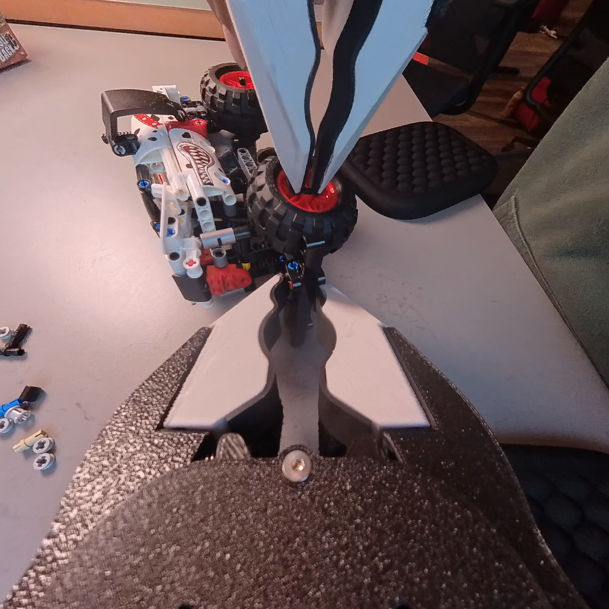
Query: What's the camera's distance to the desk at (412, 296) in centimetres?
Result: 21.4 centimeters.
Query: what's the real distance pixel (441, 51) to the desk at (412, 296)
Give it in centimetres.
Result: 143.2 centimeters.
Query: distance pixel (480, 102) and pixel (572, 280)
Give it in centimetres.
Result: 276.3 centimeters.
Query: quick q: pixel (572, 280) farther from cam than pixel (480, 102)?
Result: No.
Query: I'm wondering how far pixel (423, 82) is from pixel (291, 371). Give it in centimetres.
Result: 132.5 centimeters.
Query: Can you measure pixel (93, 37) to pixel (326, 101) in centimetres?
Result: 39.8 centimeters.
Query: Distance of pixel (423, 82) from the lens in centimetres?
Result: 100.3 centimeters.
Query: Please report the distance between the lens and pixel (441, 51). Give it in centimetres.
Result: 106.4 centimeters.
